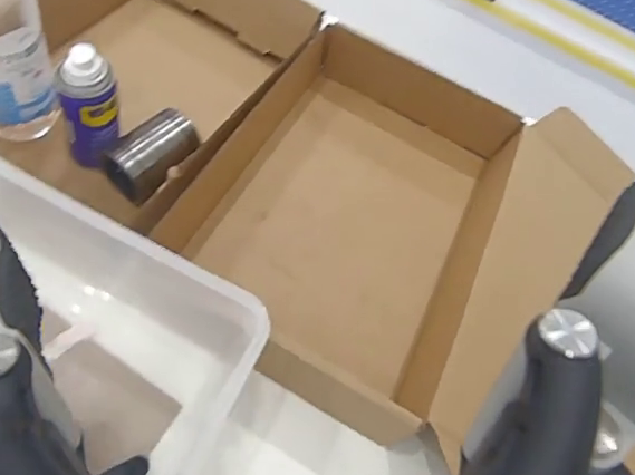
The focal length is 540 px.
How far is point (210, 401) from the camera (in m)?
0.370
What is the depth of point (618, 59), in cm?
220.3
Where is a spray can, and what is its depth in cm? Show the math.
Location: (85, 76)
Endpoints: (62, 109), (117, 99)
Apparent size = √((117 − 62)² + (109 − 99)²) = 56 px
True size ≈ 4.0 cm
Distance = focal length × true size ÷ apparent size = 540 × 4.0 ÷ 56 = 38.6 cm
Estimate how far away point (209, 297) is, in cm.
32.8
